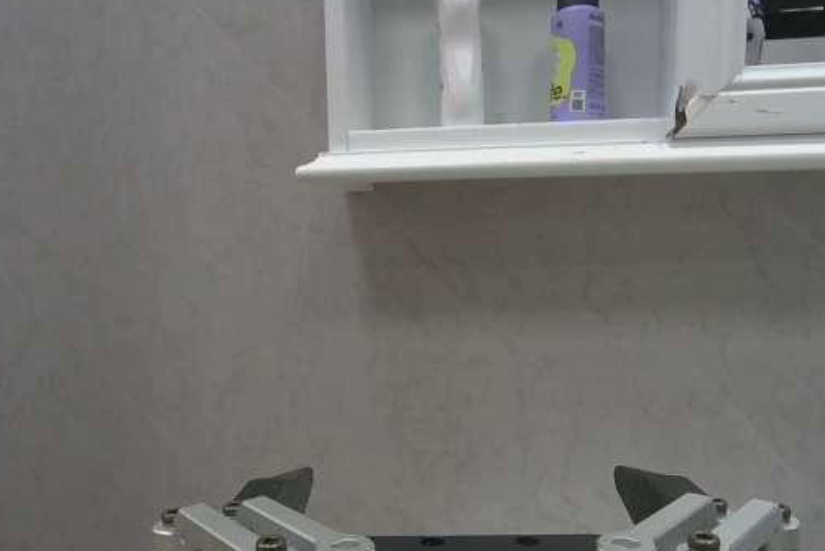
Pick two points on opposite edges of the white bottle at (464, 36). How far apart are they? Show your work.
Real size ≈ 3.3 cm
Opposite edges: (440, 38), (480, 36)
Size in pixels = √((480 − 440)² + (38 − 36)²) = 40 px
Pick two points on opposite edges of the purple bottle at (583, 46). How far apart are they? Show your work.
Real size ≈ 3.9 cm
Opposite edges: (554, 46), (603, 46)
Size in pixels = 603 − 554 = 49 px
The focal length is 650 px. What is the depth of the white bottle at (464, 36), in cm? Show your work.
Depth = focal length × real size ÷ size in pixels = 650 × 3.3 ÷ 40 = 53.6 cm
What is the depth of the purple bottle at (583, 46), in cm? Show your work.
Depth = focal length × real size ÷ size in pixels = 650 × 3.9 ÷ 49 = 51.7 cm
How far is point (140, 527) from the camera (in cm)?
72.6
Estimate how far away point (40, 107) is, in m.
0.675
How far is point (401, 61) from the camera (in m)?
0.608
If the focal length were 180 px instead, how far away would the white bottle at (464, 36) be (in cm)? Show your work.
Depth = focal length × real size ÷ size in pixels = 180 × 3.3 ÷ 40 = 14.8 cm
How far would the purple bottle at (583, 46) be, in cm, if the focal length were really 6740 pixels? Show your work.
Depth = focal length × real size ÷ size in pixels = 6740 × 3.9 ÷ 49 = 536.4 cm
